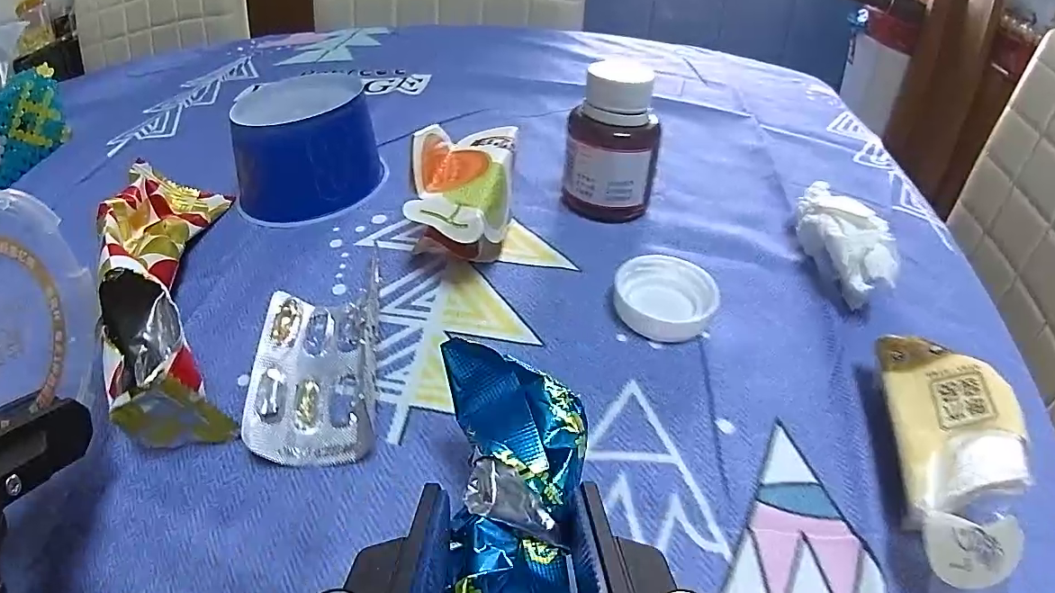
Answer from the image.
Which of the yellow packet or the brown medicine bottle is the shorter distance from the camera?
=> yellow packet
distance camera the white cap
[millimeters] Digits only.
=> 206
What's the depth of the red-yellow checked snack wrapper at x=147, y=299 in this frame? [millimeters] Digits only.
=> 148
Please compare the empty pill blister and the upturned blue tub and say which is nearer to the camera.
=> empty pill blister
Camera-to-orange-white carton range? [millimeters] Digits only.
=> 205
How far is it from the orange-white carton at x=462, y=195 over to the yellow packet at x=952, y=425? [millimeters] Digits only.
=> 197
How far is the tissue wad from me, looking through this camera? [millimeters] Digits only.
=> 199
